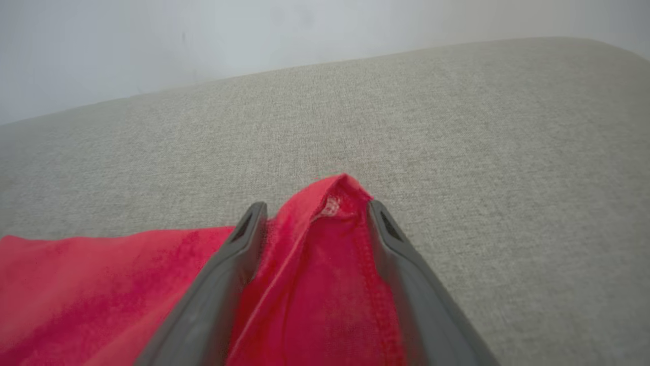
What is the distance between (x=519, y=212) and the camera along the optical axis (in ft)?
0.344

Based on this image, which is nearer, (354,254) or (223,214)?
(354,254)

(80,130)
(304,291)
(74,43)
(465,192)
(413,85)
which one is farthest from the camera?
(74,43)

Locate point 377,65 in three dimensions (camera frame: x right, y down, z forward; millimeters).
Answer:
(44, -118, 211)

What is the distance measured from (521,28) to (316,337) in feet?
1.654

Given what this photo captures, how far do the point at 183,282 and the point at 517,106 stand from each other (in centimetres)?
20.7

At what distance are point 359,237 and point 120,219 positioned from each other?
12.6 centimetres

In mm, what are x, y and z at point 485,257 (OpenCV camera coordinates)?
(62, 21, 95)

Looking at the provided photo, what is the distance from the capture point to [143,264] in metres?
0.105

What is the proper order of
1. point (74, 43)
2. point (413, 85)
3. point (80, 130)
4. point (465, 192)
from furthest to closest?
point (74, 43) → point (80, 130) → point (413, 85) → point (465, 192)

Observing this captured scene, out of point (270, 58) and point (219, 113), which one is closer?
point (219, 113)

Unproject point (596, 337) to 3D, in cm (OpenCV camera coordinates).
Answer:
(8.8, 4.4, 7.5)

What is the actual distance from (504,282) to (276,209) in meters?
0.097

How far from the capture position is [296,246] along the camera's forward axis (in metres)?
0.098

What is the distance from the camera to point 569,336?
0.077 m

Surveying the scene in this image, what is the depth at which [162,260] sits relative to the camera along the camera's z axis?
0.106 meters

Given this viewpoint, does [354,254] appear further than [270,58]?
No

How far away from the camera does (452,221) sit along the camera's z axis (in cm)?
10.6

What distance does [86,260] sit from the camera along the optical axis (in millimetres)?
108

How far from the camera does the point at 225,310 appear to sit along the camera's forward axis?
2.70 inches

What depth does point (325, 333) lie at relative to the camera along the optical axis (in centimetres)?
8.4

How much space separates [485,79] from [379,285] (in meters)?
0.174

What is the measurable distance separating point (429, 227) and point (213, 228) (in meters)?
0.097
